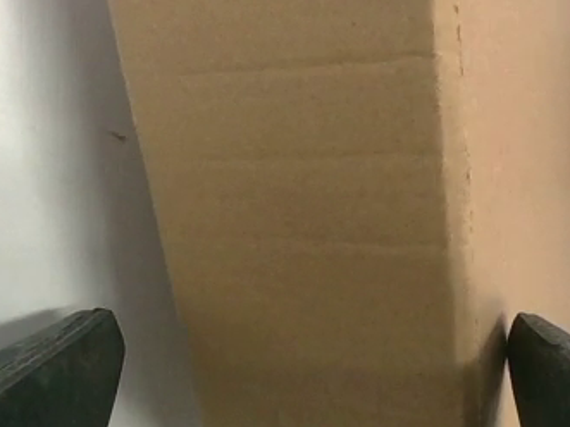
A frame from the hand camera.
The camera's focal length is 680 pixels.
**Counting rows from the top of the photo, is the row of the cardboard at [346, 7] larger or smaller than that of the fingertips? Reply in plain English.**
The row number is smaller for the cardboard at [346, 7].

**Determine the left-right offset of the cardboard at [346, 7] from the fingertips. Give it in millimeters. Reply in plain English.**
Probably 7 millimeters to the right.

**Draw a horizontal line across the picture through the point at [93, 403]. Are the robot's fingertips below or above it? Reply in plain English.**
In the picture, the robot's fingertips are above the point at [93, 403].

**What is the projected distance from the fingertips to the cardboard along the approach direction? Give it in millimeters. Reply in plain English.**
Around 15 millimeters to go.

